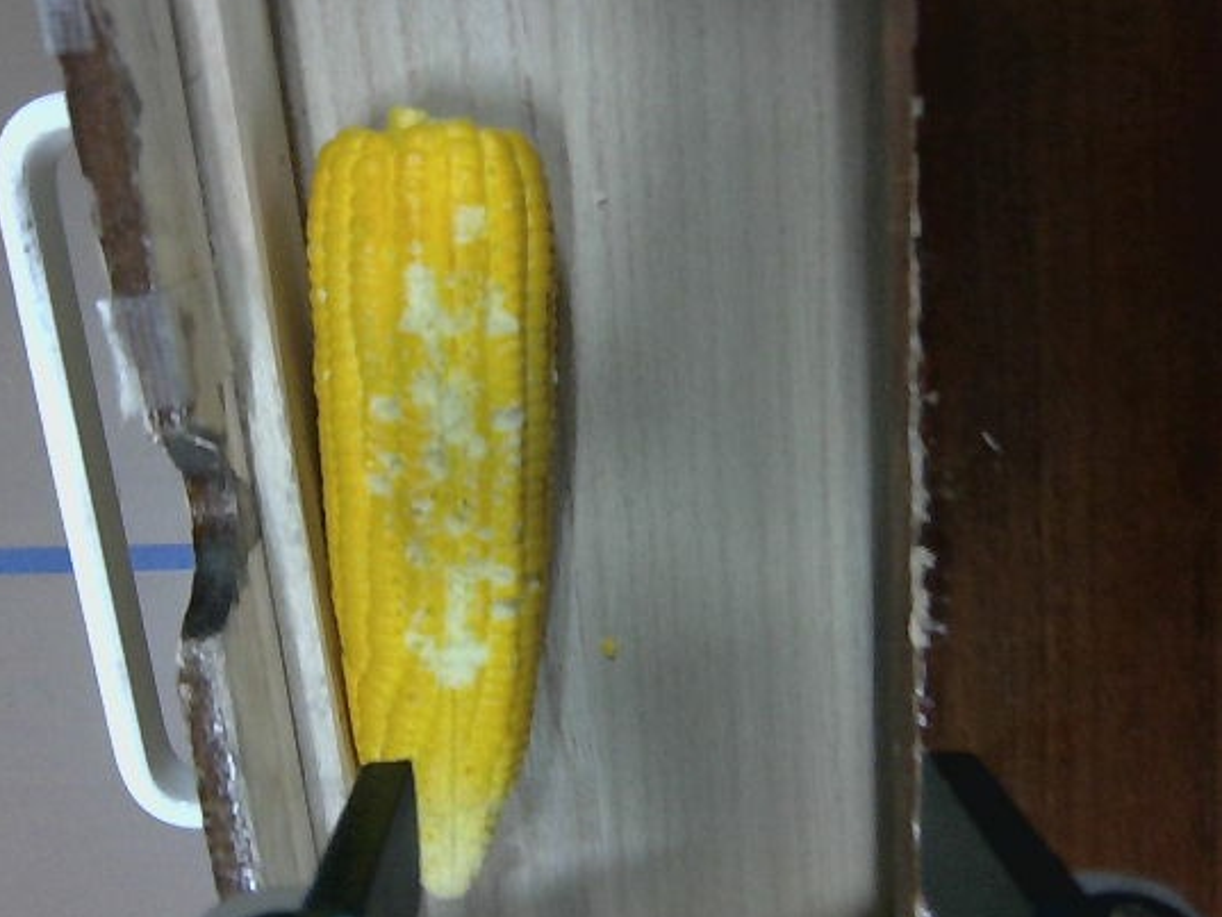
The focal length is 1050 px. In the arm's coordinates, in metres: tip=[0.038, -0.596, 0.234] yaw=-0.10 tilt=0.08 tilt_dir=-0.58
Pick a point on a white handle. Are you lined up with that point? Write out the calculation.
White handle: pixel (158, 779)
Where the gripper would land: (602, 582)
Error right in the picture ≈ -0.106 m
Error up in the picture ≈ -0.037 m
Picture right, in the arm's axes = (cos(yaw), sin(yaw)) = (cos(-0.10), sin(-0.10)) = (0.995, -0.100)
Picture up, in the arm's axes = (-sin(yaw), cos(yaw)) = (0.100, 0.995)
Move = error right × picture right + error up × picture up = -0.106 × (0.995, -0.100) + (-0.037) × (0.100, 0.995) = (-0.109, -0.026) m
New position = tip + move = (0.038, -0.596) + (-0.109, -0.026) = (-0.071, -0.622) m
Distance to move = √((-0.109)² + (-0.026)²) = 0.112 m
Lined up (within 0.02 m)? 0.112 ≥ 0.02, so no
